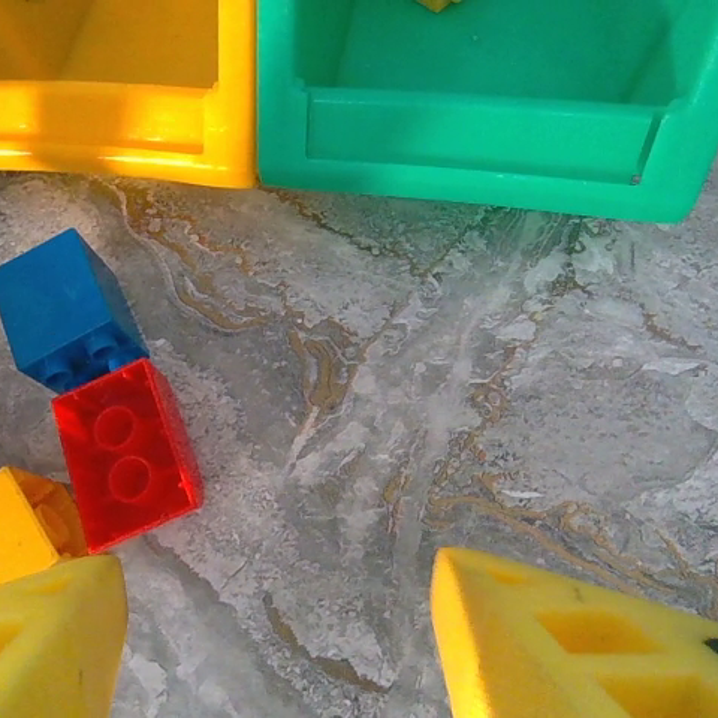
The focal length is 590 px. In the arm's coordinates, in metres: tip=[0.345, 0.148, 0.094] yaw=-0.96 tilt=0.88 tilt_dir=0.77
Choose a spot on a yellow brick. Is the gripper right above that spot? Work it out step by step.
Yellow brick: pixel (17, 524)
Where the gripper would land: (329, 598)
Gap right in the picture ≈ -0.079 m
Gap up in the picture ≈ 0.018 m
Picture right, in the arm's axes = (cos(yaw), sin(yaw)) = (cos(-0.96), sin(-0.96)) = (0.574, -0.819)
Picture up, in the arm's axes = (-sin(yaw), cos(yaw)) = (0.819, 0.574)
Move = gap right × picture right + gap up × picture up = -0.079 × (0.574, -0.819) + 0.018 × (0.819, 0.574) = (-0.031, 0.075) m
New position = tip + move = (0.345, 0.148) + (-0.031, 0.075) = (0.314, 0.223) m
Length of the move = √((-0.031)² + 0.075²) = 0.081 m
Lined up (within 0.02 m)? 0.081 ≥ 0.02, so no
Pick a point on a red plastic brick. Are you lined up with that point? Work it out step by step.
Red plastic brick: pixel (132, 464)
Where the gripper would land: (329, 598)
Gap right in the picture ≈ -0.052 m
Gap up in the picture ≈ 0.036 m
Picture right, in the arm's axes = (cos(yaw), sin(yaw)) = (cos(-0.96), sin(-0.96)) = (0.574, -0.819)
Picture up, in the arm's axes = (-sin(yaw), cos(yaw)) = (0.819, 0.574)
Move = gap right × picture right + gap up × picture up = -0.052 × (0.574, -0.819) + 0.036 × (0.819, 0.574) = (0.000, 0.063) m
New position = tip + move = (0.345, 0.148) + (0.000, 0.063) = (0.345, 0.211) m
Length of the move = √(0.000² + 0.063²) = 0.063 m
Lined up (within 0.02 m)? 0.063 ≥ 0.02, so no
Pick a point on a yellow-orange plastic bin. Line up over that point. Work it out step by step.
Yellow-orange plastic bin: pixel (136, 89)
Where the gripper would land: (329, 598)
Gap right in the picture ≈ -0.047 m
Gap up in the picture ≈ 0.146 m
Picture right, in the arm's axes = (cos(yaw), sin(yaw)) = (cos(-0.96), sin(-0.96)) = (0.574, -0.819)
Picture up, in the arm's axes = (-sin(yaw), cos(yaw)) = (0.819, 0.574)
Move = gap right × picture right + gap up × picture up = -0.047 × (0.574, -0.819) + 0.146 × (0.819, 0.574) = (0.093, 0.122) m
New position = tip + move = (0.345, 0.148) + (0.093, 0.122) = (0.438, 0.270) m
Length of the move = √(0.093² + 0.122²) = 0.153 m
Lined up before the move (within 0.02 m)? 0.153 ≥ 0.02, so no
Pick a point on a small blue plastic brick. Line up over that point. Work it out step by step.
Small blue plastic brick: pixel (72, 332)
Where the gripper would land: (329, 598)
Gap right in the picture ≈ -0.069 m
Gap up in the picture ≈ 0.073 m
Picture right, in the arm's axes = (cos(yaw), sin(yaw)) = (cos(-0.96), sin(-0.96)) = (0.574, -0.819)
Picture up, in the arm's axes = (-sin(yaw), cos(yaw)) = (0.819, 0.574)
Move = gap right × picture right + gap up × picture up = -0.069 × (0.574, -0.819) + 0.073 × (0.819, 0.574) = (0.020, 0.098) m
New position = tip + move = (0.345, 0.148) + (0.020, 0.098) = (0.365, 0.246) m
Length of the move = √(0.020² + 0.098²) = 0.100 m
Lined up before the move (within 0.02 m)? 0.100 ≥ 0.02, so no
